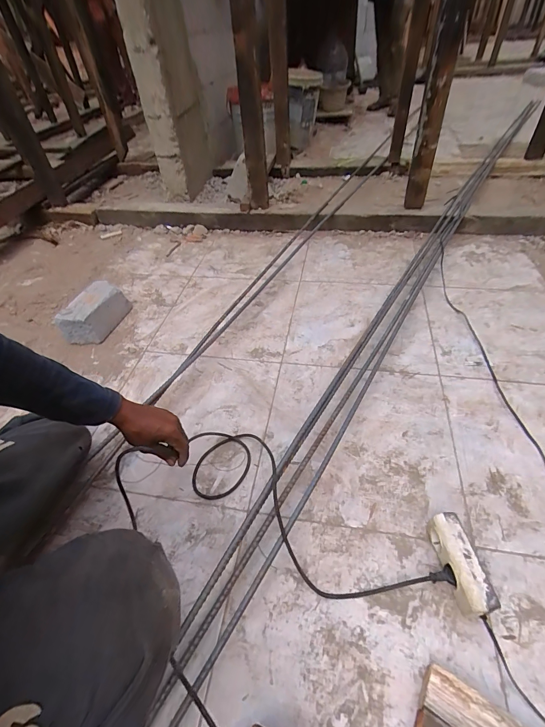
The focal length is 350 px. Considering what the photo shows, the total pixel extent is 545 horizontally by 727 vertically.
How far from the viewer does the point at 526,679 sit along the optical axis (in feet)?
1.57

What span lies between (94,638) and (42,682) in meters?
0.04

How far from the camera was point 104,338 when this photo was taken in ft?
3.52

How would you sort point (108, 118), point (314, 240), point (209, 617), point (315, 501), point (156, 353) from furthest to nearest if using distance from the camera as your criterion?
point (108, 118) > point (314, 240) > point (156, 353) > point (315, 501) > point (209, 617)

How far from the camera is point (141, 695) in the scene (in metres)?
0.26

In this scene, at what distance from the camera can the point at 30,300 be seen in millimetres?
1292

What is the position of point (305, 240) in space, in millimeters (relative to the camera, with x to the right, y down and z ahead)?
(137, -507, 1444)

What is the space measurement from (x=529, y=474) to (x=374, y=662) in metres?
0.45

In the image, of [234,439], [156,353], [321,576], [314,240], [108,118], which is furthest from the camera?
[108,118]

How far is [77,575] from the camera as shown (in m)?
0.26

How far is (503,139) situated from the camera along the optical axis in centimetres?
211.2

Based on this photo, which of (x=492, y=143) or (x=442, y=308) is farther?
(x=492, y=143)

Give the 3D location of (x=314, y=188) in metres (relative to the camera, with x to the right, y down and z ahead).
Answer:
(0.234, -0.964, 1.927)

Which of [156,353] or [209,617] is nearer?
[209,617]

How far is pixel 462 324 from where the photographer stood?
1.01m

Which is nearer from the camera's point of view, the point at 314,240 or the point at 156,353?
the point at 156,353

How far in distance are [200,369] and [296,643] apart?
2.076ft

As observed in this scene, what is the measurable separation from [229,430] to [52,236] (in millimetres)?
1476

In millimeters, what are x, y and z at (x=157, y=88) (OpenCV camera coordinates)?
(-488, -1167, 1481)

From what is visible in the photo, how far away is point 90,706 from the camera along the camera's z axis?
9.56 inches

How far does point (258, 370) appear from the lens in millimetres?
934

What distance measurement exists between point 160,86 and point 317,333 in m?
1.32

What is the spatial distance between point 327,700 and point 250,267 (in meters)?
1.19
